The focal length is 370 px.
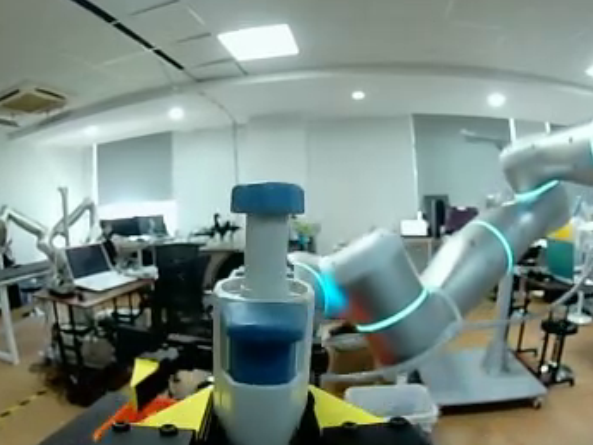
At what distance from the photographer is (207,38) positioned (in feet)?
9.004

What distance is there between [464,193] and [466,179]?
206 millimetres

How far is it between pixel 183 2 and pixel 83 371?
266.3 cm

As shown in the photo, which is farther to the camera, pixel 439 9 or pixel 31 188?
pixel 31 188

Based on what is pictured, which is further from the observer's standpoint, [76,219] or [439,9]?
[76,219]

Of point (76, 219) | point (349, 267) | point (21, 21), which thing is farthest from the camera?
point (76, 219)

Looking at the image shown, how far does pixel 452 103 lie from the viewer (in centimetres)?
435.4

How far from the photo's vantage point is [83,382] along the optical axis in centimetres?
195.9

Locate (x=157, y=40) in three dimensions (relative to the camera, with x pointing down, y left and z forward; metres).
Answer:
(-1.544, 1.100, 2.602)

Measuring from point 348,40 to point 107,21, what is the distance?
198.4 centimetres

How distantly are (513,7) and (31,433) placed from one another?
13.774ft

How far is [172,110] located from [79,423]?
4424 mm

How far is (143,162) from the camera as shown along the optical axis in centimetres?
559.9

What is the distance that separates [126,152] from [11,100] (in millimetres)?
2704

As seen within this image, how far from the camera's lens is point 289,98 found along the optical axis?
435.2cm

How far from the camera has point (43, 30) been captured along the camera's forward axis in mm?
1941

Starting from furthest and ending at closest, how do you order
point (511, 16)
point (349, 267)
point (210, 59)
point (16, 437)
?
point (210, 59) > point (511, 16) > point (16, 437) > point (349, 267)

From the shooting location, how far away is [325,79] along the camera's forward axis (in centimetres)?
366.0

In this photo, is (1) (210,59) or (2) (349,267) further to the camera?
(1) (210,59)

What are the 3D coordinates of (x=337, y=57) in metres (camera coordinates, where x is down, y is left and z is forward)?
(-1.627, -0.436, 3.331)

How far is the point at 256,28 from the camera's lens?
2.572 m

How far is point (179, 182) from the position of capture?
217.87 inches

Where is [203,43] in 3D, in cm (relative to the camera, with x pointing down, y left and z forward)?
(-156.6, 75.5, 281.9)
